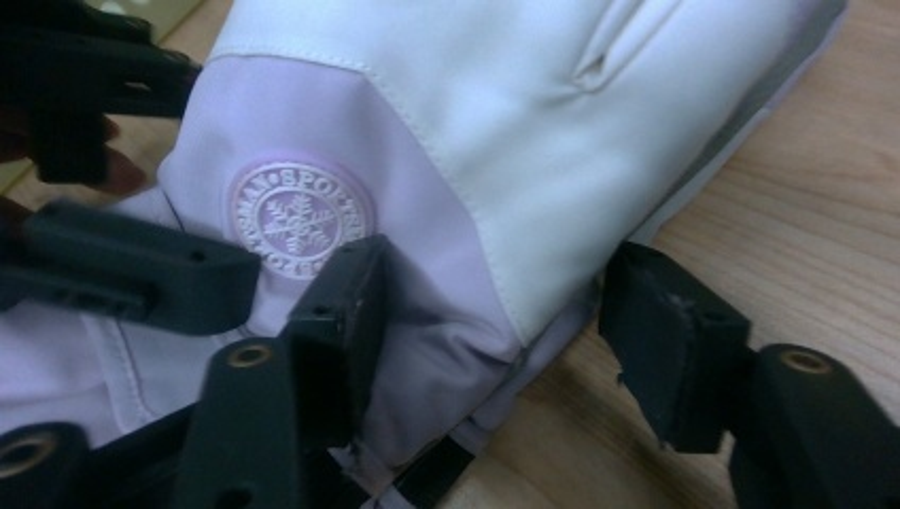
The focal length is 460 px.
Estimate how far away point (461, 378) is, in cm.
8.6
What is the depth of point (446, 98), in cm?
8.5
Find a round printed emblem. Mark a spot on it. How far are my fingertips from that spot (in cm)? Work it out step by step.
Where the fingertips would meet: pixel (485, 281), depth ≈ 11.2 cm
Round printed emblem: pixel (298, 206), depth ≈ 9.1 cm
Ahead = object depth - fingertip depth = 9.1 - 11.2 = -2.1 cm
Right of the fingertips ≈ -3.9 cm
Down from the fingertips ≈ -1.6 cm
Total distance = sqrt(ahead^2 + right^2 + down^2) = sqrt((-2.1)^2 + (-3.9)^2 + (-1.6)^2) = 4.7 cm
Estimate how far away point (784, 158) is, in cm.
11.8
